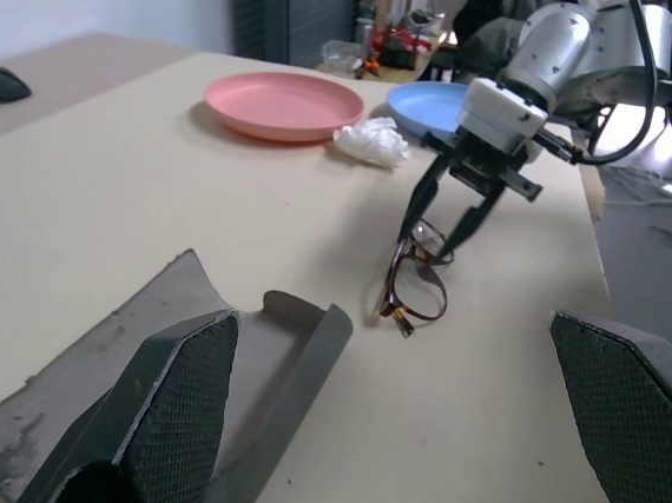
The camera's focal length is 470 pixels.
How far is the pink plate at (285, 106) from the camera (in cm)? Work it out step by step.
Actual size ≈ 18.2 cm
Endpoints: (206, 99), (359, 114)
Apparent size = √((359 - 206)² + (114 - 99)²) = 154 px
Distance from the camera = focal length · actual size / apparent size = 470 · 18.2 / 154 = 55.5 cm
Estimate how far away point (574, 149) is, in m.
0.31
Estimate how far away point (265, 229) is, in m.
0.37
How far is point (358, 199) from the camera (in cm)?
42.9
